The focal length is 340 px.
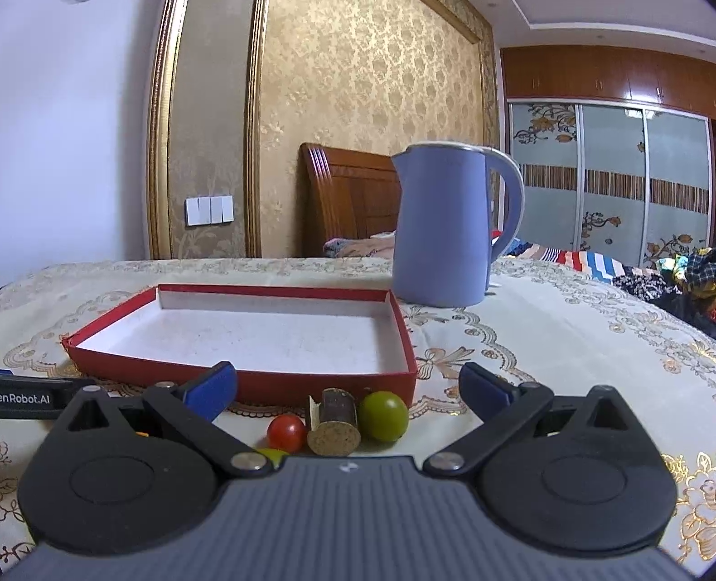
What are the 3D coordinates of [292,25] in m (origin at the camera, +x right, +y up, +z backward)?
(-0.272, 1.137, -1.097)

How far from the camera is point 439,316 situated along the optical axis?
0.423 metres

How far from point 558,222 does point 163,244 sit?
11.338 ft

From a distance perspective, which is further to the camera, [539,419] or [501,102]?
[501,102]

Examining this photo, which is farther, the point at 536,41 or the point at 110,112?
the point at 536,41

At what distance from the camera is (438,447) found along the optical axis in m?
0.201

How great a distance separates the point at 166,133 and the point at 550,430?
112.3cm

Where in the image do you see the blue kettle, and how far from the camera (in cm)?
(441, 226), 44.8 cm

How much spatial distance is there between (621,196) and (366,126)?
268.3cm

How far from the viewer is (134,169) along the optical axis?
86.9 centimetres

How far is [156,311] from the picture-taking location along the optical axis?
0.395 metres

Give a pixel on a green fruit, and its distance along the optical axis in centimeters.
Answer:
(383,416), 19.9 centimeters

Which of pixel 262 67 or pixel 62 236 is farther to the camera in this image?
pixel 262 67

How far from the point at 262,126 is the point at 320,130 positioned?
0.296 m

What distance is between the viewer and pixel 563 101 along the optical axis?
2.567 m

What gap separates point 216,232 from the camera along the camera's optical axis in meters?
1.065

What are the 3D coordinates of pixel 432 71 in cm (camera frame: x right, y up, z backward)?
(50.8, 145.7, -187.2)

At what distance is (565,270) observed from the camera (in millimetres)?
693

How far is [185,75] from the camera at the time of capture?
835mm
